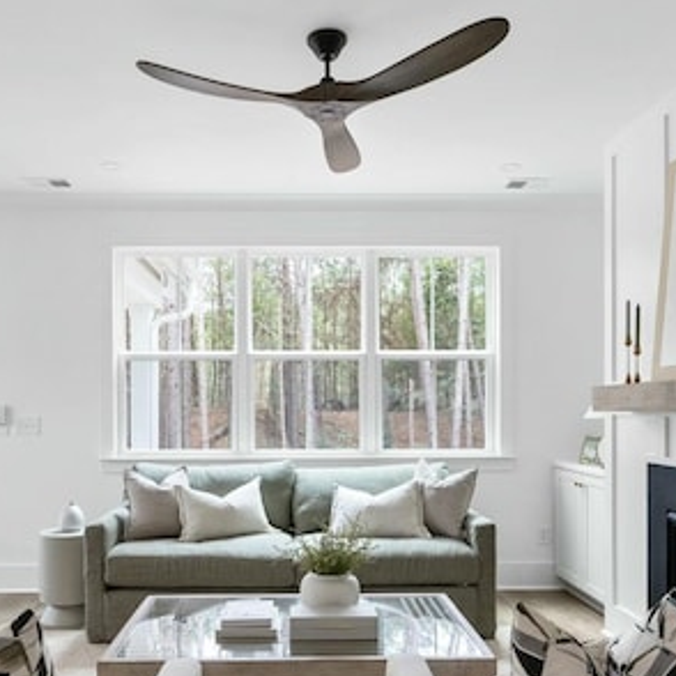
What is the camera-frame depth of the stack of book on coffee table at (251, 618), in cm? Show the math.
Edge pixels: (217, 621), (279, 621)
Real size across the line of sight ≈ 22.9 cm
Size in pixels = 279 - 217 = 62 px
Focal length ≈ 810 px
Distance from the camera = focal length * real size / size in pixels = 810 * 22.9 / 62 = 299.2 cm
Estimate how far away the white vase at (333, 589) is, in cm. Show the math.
Edge pixels: (299, 591), (360, 592)
Real size across the line of sight ≈ 23.3 cm
Size in pixels = sqrt((360 - 299)^2 + (592 - 591)^2) = 61 px
Distance from the camera = focal length * real size / size in pixels = 810 * 23.3 / 61 = 309.4 cm
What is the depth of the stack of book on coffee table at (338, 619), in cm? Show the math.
Edge pixels: (288, 622), (379, 620)
Real size across the line of sight ≈ 32.8 cm
Size in pixels = sqrt((379 - 288)^2 + (622 - 620)^2) = 91 px
Distance from the camera = focal length * real size / size in pixels = 810 * 32.8 / 91 = 292.0 cm
